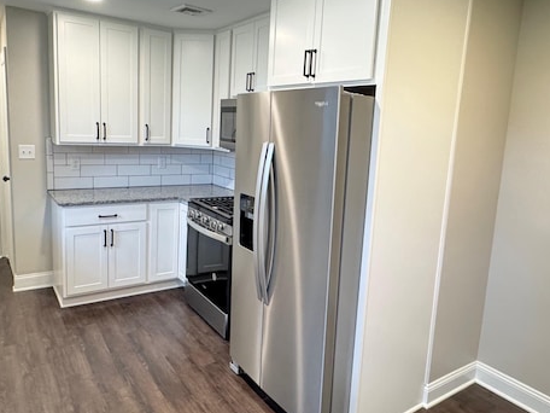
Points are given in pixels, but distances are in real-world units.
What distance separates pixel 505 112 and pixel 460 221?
75cm

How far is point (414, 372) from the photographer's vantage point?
94.1 inches

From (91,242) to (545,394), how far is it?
3.36 metres

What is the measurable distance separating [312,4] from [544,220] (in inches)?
71.9

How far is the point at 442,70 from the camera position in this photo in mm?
2080

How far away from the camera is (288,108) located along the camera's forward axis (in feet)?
6.68

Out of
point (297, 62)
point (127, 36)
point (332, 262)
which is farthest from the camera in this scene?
point (127, 36)

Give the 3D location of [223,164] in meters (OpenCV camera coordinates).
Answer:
(-0.54, -0.44, 4.34)

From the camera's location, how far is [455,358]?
103 inches

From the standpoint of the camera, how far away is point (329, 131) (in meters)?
1.82

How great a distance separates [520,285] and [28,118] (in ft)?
13.2

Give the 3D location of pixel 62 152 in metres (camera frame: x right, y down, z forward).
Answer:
(-1.93, -0.49, 3.76)

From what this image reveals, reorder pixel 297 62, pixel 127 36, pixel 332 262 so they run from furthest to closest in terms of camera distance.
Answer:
pixel 127 36 → pixel 297 62 → pixel 332 262

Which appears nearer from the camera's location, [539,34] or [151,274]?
[539,34]

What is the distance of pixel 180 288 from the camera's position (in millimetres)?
4014

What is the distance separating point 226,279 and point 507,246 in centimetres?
192

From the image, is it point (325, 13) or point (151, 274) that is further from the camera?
point (151, 274)

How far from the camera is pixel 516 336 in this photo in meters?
2.56

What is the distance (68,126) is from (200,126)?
1.12 m

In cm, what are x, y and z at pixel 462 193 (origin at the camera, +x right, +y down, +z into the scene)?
(110, -8, 237)

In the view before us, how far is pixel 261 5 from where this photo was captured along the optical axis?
2.90m

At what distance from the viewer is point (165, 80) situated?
3.84 metres
